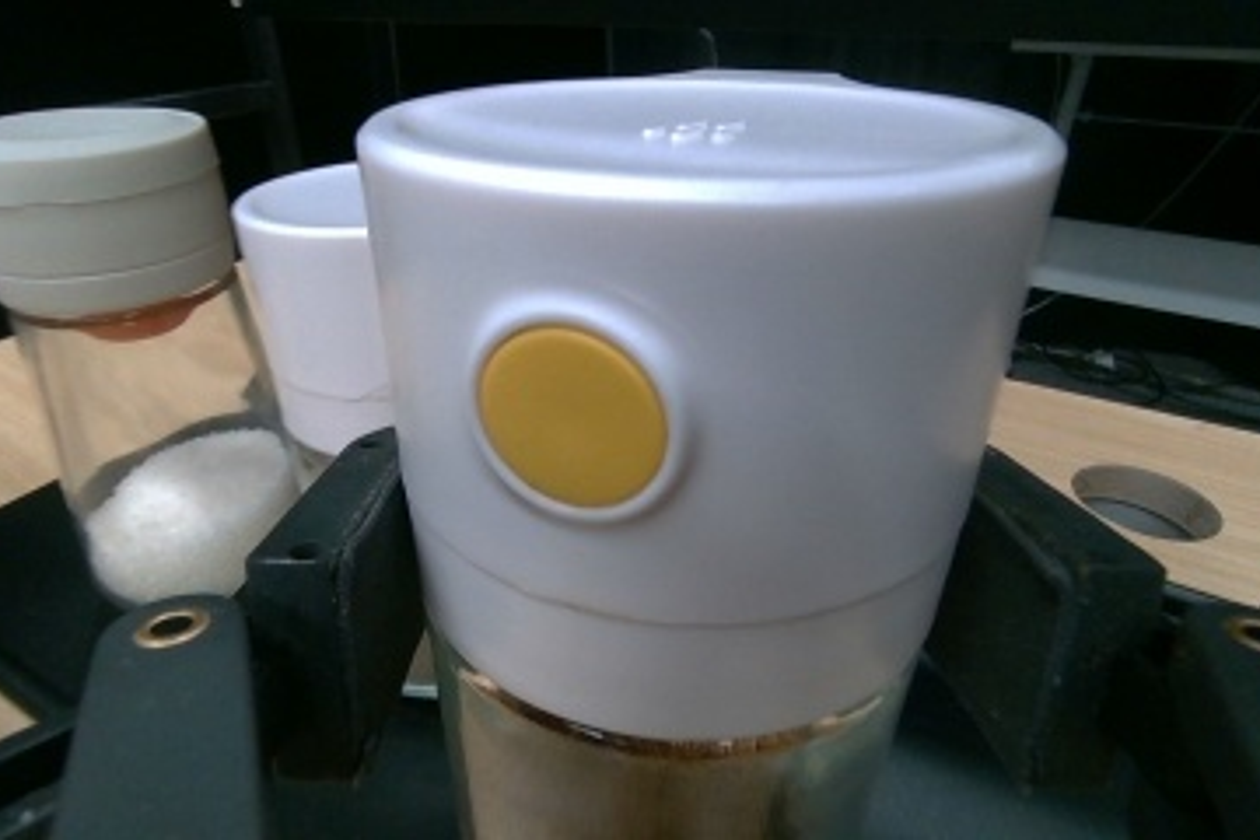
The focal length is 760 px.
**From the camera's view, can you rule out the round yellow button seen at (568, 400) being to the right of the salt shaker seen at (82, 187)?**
no

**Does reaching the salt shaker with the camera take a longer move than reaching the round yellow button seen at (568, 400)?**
yes

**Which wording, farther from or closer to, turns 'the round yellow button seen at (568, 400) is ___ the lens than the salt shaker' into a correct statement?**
closer to

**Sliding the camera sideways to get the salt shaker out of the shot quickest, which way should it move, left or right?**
right

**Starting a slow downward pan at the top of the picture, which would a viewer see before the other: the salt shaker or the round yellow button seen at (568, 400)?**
the salt shaker

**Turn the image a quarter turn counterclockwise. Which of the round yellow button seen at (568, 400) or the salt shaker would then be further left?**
the salt shaker

